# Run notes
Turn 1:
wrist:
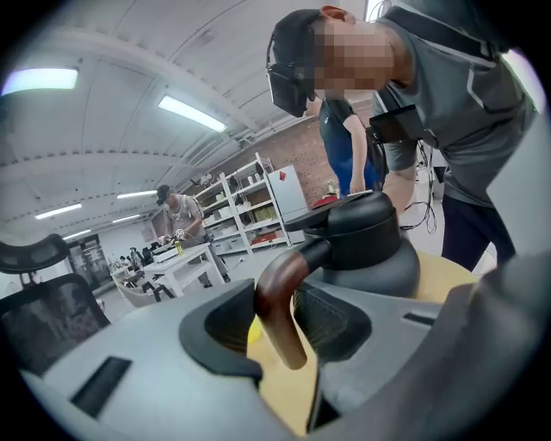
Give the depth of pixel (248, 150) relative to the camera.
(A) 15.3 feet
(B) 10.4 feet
B

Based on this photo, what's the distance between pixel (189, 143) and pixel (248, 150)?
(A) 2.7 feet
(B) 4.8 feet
B

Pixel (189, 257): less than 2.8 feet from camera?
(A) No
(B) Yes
A

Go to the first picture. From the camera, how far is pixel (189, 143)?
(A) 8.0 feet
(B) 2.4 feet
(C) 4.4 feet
A

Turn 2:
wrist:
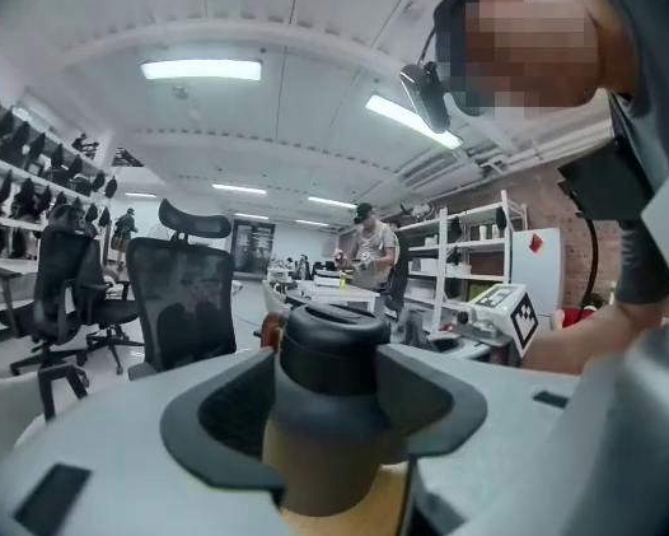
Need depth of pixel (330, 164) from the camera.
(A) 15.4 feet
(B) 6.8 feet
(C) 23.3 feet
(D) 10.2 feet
D

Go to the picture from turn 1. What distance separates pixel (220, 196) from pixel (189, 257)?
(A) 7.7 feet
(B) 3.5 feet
A

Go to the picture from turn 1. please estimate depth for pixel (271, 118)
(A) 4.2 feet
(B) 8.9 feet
B

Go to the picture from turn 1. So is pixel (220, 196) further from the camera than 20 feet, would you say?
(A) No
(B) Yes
A

